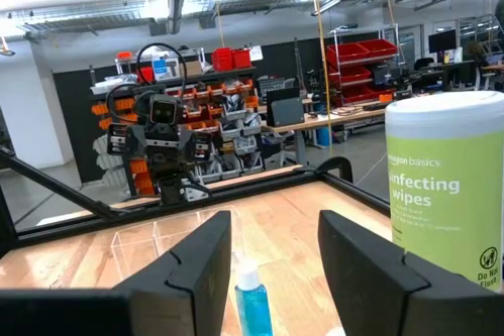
[INFO] the canister near (x=444, y=181) z distance from camera: 30.0 centimetres
[INFO] sideways offset of the canister near (x=444, y=181) from fingertips: 17.6 centimetres to the right
